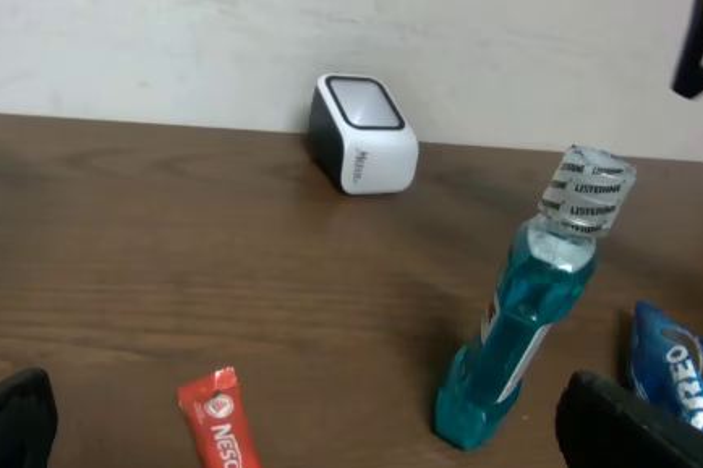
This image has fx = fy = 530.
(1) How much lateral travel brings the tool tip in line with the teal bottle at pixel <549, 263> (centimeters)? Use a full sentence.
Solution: Seen from the wrist camera, the teal bottle at pixel <549, 263> is offset from the fingertips by 11 cm to the right.
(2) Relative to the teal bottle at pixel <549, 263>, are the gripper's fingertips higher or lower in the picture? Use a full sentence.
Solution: In the picture, the gripper's fingertips appear lower than the teal bottle at pixel <549, 263>.
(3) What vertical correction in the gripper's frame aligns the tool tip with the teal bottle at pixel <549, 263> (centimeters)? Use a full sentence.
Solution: In the tool frame, the vertical correction needed to align with the teal bottle at pixel <549, 263> is 6 cm down.
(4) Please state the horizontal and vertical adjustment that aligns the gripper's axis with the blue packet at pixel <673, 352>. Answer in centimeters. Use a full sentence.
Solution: To center the blue packet at pixel <673, 352> on the tool axis, the gripper moves 24 cm to the right and 16 cm down.
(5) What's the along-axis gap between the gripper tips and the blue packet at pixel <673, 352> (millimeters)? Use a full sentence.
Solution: Along the tool axis, the blue packet at pixel <673, 352> sits beyond the tool tip by 191 mm.
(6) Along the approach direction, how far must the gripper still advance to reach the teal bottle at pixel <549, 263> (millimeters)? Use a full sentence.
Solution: The along-axis distance from the fingertips to the teal bottle at pixel <549, 263> works out to 138 mm.
